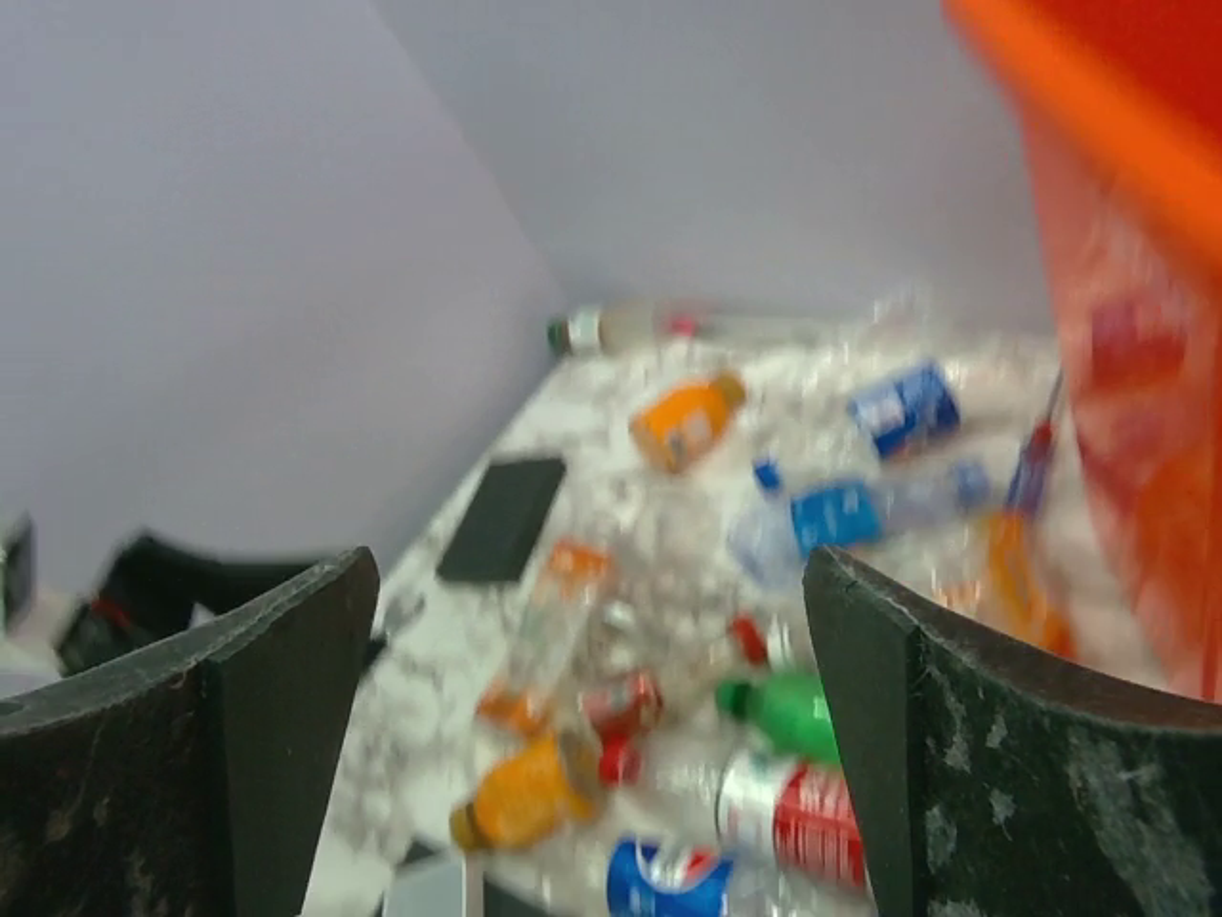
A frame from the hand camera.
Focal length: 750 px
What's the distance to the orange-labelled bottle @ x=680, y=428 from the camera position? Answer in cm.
roughly 71.8cm

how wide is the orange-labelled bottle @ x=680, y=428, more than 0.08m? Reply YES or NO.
NO

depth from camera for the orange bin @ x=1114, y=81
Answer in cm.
roughly 20.5cm

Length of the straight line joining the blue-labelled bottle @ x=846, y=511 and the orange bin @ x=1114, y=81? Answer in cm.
roughly 38.6cm

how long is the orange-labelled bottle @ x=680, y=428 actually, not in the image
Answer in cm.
roughly 12.3cm

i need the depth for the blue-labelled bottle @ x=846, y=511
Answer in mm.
roughly 563mm

